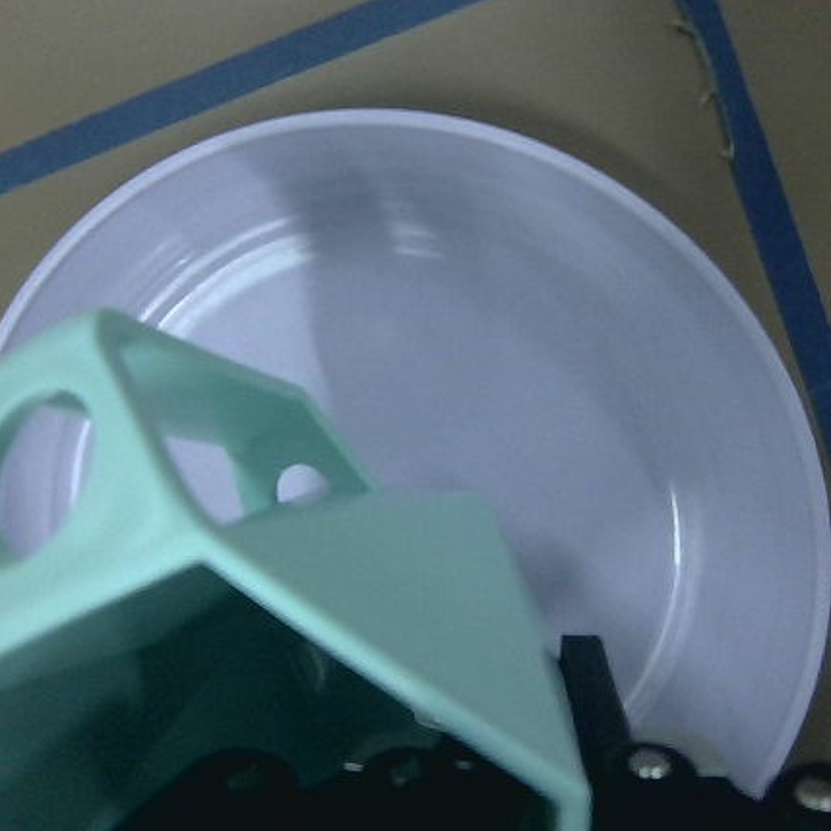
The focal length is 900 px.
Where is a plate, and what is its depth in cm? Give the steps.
Pixel: (510, 336)
Edges: (136, 178), (830, 575)
Size in the image = sqrt((830 - 136)**2 + (575 - 178)**2) = 800 px
True size ~ 17.6 cm
Distance from the camera = focal length * true size / size in the image = 900 * 17.6 / 800 = 19.8 cm
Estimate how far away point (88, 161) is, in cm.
22.7
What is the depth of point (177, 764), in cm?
15.0
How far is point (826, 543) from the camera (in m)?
0.193
